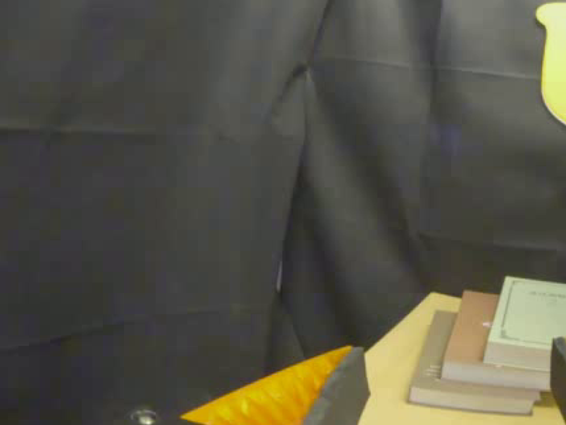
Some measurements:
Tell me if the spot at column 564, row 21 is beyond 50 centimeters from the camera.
Yes
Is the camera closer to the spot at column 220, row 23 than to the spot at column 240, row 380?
Yes
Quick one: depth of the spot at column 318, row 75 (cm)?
98.0 centimeters
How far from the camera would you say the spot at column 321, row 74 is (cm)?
97.6 centimeters
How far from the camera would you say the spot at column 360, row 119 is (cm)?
94.8 centimeters
